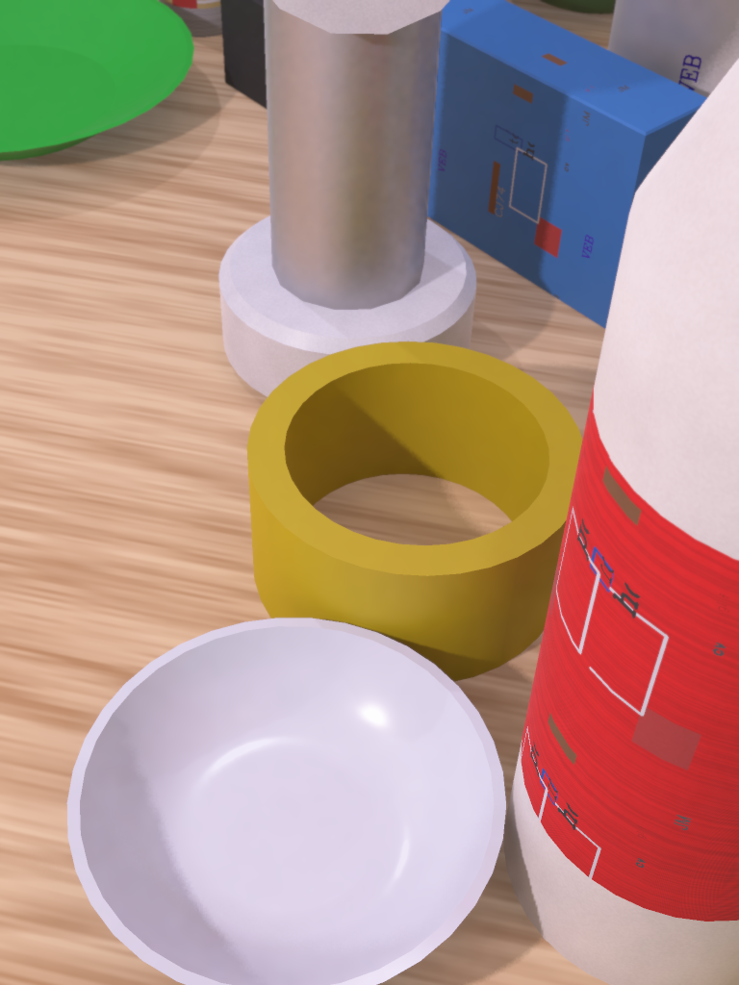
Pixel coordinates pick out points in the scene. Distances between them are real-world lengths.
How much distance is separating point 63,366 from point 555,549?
205 millimetres

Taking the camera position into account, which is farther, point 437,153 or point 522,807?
point 437,153

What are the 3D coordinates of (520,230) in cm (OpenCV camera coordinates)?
(5.9, -10.2, 49.0)

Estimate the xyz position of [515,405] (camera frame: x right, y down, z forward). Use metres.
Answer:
(0.044, -0.026, 0.380)

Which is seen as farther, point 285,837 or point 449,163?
point 449,163

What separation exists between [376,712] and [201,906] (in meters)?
0.069

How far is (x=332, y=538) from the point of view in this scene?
0.335 meters

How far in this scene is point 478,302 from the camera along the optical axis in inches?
19.30

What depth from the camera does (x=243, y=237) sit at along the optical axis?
45.6 centimetres

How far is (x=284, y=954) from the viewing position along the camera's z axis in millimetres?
297

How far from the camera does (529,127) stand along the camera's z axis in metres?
0.461

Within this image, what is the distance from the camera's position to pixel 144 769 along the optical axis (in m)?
0.326

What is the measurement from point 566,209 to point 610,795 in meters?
0.270

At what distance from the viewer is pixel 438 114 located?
49.6cm

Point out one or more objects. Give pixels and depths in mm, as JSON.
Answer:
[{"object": "bowl", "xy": [286, 807], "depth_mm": 328}]

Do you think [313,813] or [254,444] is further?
[254,444]

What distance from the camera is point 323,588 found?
34.2 cm

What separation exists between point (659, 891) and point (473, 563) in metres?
0.098
